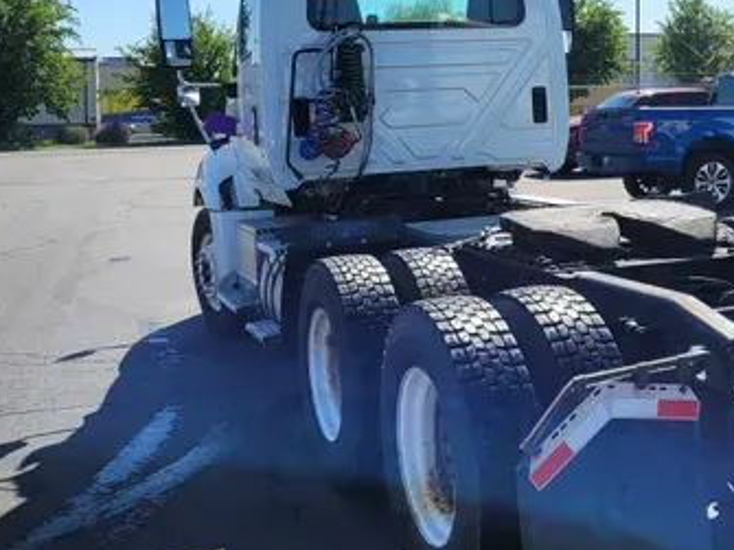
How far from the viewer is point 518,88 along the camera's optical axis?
7.08 metres

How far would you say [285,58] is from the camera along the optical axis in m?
6.73

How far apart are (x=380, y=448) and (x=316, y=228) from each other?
1775 millimetres

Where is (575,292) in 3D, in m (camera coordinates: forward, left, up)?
(4.03, -0.73, -0.06)

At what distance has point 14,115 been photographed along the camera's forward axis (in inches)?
2048

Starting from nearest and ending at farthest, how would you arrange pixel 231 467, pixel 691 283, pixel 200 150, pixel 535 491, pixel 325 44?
pixel 535 491
pixel 691 283
pixel 231 467
pixel 325 44
pixel 200 150

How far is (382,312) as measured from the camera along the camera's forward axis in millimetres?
5007

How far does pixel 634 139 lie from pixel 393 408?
1228 centimetres

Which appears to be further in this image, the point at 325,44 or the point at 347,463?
the point at 325,44

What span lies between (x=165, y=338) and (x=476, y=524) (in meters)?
5.60

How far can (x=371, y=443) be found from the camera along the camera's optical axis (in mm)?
5075

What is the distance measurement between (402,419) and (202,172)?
15.8 ft

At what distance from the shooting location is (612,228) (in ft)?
15.9

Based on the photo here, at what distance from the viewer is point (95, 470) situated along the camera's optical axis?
225 inches

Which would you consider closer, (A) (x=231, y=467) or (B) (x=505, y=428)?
(B) (x=505, y=428)

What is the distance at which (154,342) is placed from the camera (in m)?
8.71

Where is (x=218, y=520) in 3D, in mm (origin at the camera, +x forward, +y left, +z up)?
(4942, 610, -1013)

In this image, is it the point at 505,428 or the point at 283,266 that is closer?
the point at 505,428

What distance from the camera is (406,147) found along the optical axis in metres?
6.92

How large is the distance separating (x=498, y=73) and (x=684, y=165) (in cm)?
940

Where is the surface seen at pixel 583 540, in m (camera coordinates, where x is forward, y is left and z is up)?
(3.24, -0.61, -0.74)

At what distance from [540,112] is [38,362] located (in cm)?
384

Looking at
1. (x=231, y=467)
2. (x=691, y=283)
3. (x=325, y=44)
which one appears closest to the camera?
(x=691, y=283)
